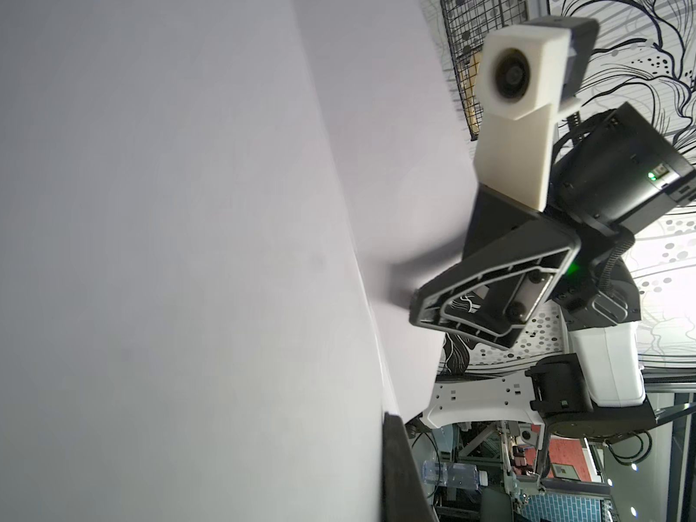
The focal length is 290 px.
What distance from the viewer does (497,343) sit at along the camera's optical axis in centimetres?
14.4

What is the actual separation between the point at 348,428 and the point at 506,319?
10.0cm

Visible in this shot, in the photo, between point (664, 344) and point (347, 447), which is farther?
point (664, 344)

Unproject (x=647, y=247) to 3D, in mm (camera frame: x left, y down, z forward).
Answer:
(-632, -26, 556)

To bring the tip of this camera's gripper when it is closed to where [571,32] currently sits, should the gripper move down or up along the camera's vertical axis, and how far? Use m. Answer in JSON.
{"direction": "up", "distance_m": 0.140}

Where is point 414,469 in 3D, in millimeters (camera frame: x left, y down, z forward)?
(-16, 46, 68)

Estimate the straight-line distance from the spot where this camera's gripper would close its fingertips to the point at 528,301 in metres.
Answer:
0.098

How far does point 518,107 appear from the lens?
0.436 feet

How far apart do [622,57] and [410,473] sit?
72.3cm

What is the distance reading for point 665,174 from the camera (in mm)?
157

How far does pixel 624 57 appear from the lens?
467 mm

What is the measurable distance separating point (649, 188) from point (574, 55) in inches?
4.26

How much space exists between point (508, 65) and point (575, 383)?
0.436 meters

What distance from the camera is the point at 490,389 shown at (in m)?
0.463

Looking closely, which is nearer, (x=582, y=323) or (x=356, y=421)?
(x=356, y=421)

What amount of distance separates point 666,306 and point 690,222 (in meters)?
0.185

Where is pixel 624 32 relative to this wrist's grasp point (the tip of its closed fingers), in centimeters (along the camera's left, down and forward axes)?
(-46.1, -41.6, 36.2)

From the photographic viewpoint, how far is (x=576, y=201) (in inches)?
7.33

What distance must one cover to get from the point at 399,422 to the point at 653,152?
8.13 inches

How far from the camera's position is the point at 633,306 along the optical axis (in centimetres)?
23.2

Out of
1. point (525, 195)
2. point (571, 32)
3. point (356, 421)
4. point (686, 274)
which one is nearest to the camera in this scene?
point (356, 421)

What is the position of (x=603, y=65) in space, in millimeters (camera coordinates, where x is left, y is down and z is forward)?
(-458, -328, 481)

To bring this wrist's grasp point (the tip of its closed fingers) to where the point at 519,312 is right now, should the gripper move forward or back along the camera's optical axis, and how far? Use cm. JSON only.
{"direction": "forward", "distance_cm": 4.7}

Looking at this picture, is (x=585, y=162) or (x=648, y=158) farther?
(x=585, y=162)

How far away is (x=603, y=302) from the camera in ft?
0.726

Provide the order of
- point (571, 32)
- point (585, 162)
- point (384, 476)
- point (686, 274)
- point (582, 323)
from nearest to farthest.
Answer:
point (384, 476)
point (571, 32)
point (585, 162)
point (582, 323)
point (686, 274)

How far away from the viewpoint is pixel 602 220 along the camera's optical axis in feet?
0.605
